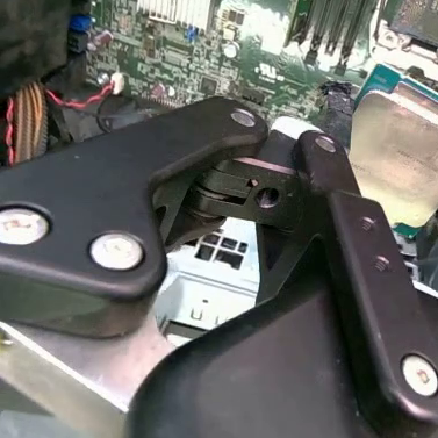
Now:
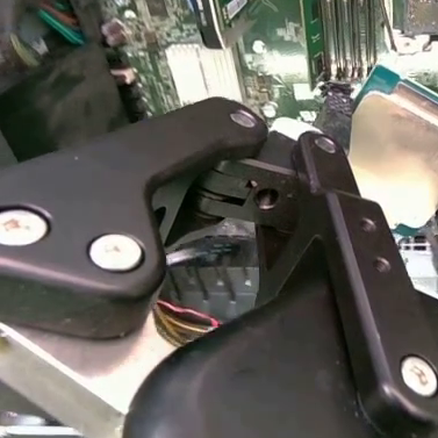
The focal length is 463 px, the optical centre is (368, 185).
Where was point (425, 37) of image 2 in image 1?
[408, 38]
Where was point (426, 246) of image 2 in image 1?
hidden
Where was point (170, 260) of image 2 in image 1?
hidden
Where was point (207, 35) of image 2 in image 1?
out of view
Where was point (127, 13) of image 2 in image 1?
out of view
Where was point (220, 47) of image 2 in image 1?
out of view
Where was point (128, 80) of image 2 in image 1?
out of view
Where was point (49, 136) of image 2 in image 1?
out of view
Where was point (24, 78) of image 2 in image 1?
out of view
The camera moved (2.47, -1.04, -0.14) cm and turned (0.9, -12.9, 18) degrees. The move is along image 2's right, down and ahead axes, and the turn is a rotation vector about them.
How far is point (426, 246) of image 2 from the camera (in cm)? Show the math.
Same point in image 1: hidden, so can't triangulate
Estimated depth ≈ 31.2 cm
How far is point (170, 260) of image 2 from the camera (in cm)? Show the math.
Same point in image 1: hidden, so can't triangulate
Estimated depth ≈ 29.5 cm
